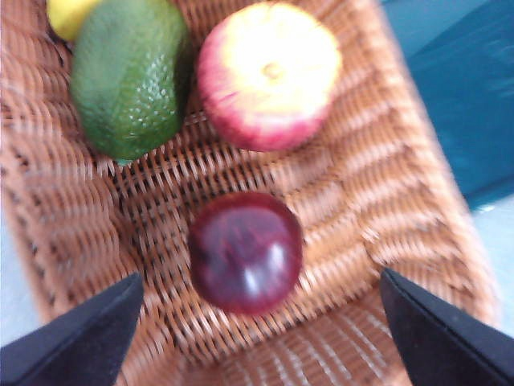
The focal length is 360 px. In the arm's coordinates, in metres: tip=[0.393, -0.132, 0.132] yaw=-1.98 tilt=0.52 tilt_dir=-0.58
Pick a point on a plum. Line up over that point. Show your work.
Plum: at (245, 252)
Spot straight below the gripper: (257, 274)
Error right in the picture ≈ -0.005 m
Error up in the picture ≈ 0.010 m
Picture right, in the arm's axes = (cos(yaw), sin(yaw)) = (cos(-1.98), sin(-1.98)) = (-0.398, -0.917)
Picture up, in the arm's axes = (-sin(yaw), cos(yaw)) = (0.917, -0.398)
Move = error right × picture right + error up × picture up = -0.005 × (-0.398, -0.917) + 0.010 × (0.917, -0.398) = (0.011, 0.001) m
Target = tip + move = (0.393, -0.132) + (0.011, 0.001) = (0.404, -0.131) m
Length of the move = √(0.011² + 0.001²) = 0.011 m
Lined up already (within 0.02 m)? 0.011 < 0.02, so yes
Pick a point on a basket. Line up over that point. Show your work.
Basket: at (337, 242)
Spot straight below the gripper: (257, 274)
Error right in the picture ≈ 0.055 m
Error up in the picture ≈ 0.015 m
Picture right, in the arm's axes = (cos(yaw), sin(yaw)) = (cos(-1.98), sin(-1.98)) = (-0.398, -0.917)
Picture up, in the arm's axes = (-sin(yaw), cos(yaw)) = (0.917, -0.398)
Move = error right × picture right + error up × picture up = 0.055 × (-0.398, -0.917) + 0.015 × (0.917, -0.398) = (-0.008, -0.056) m
Target = tip + move = (0.393, -0.132) + (-0.008, -0.056) = (0.385, -0.188) m
Length of the move = √((-0.008)² + (-0.056)²) = 0.057 m
Lined up already (within 0.02 m)? 0.057 ≥ 0.02, so no
